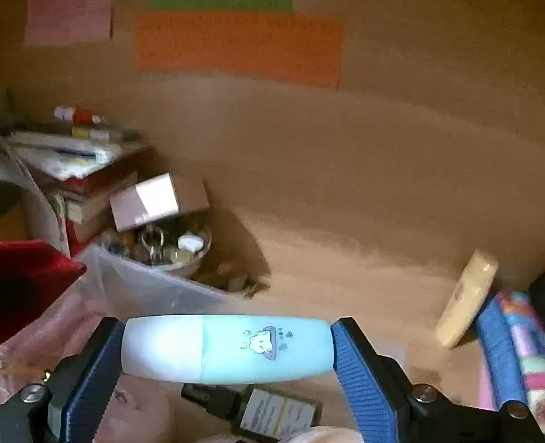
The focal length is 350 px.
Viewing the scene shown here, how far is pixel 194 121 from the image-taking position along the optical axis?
0.331m

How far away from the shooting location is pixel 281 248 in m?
0.368

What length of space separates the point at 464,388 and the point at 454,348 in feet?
0.174

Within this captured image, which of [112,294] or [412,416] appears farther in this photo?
[112,294]

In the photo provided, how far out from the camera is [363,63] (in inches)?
10.82

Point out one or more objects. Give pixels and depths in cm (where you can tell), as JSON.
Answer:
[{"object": "pale blue tube", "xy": [226, 348], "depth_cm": 10.4}, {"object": "blue pack", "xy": [524, 364]}, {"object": "pink pouch", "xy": [134, 431], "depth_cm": 16.3}]

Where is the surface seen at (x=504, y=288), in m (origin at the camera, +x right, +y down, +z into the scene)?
(0.257, 0.068, 0.312)

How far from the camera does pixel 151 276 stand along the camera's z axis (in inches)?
9.73

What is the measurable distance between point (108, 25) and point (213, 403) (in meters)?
0.371

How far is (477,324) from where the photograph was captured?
292 mm

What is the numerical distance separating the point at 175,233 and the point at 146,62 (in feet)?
0.585

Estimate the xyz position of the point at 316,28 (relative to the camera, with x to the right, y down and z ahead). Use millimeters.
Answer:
(43, -168, 270)

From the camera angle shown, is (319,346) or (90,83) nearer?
(319,346)

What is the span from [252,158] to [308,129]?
0.062 m

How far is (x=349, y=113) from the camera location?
29.7cm

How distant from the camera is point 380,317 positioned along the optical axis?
1.171 feet

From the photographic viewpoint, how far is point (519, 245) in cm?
30.1

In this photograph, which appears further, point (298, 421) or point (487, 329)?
point (487, 329)
